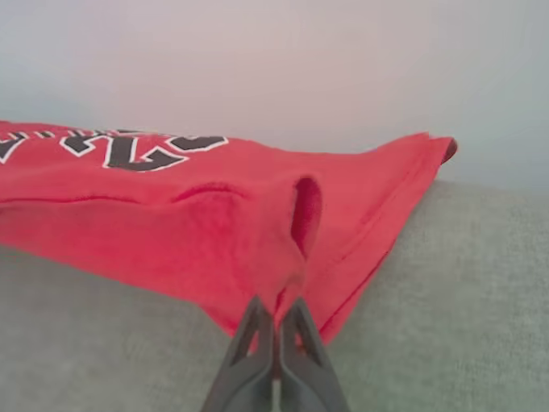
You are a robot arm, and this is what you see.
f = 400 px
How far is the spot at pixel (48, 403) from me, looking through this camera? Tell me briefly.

Relative to the camera, the spot at pixel (48, 403) sits at a depth of 15.8 cm.

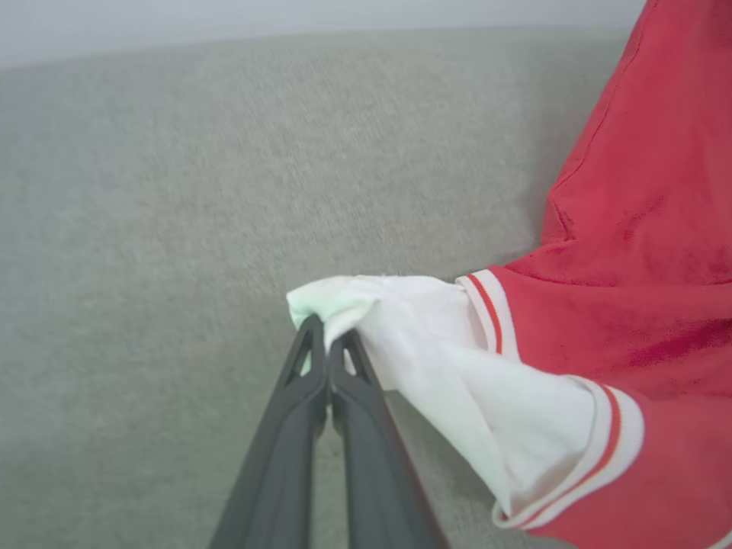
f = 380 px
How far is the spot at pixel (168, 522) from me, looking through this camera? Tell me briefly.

Relative to the camera, the spot at pixel (168, 522) sits at a depth of 13.7 cm.

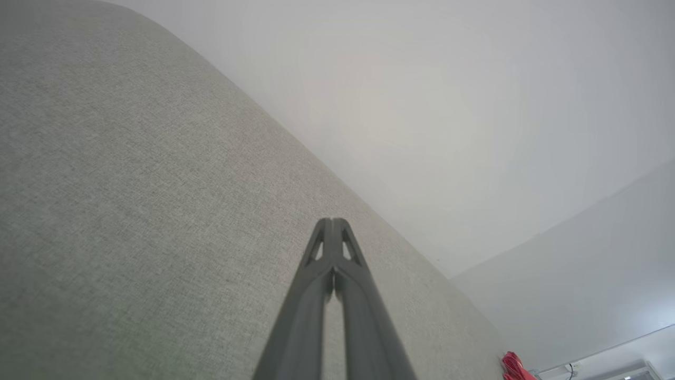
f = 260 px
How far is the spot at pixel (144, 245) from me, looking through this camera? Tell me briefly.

Relative to the camera, the spot at pixel (144, 245) sits at a depth of 16.8 cm.

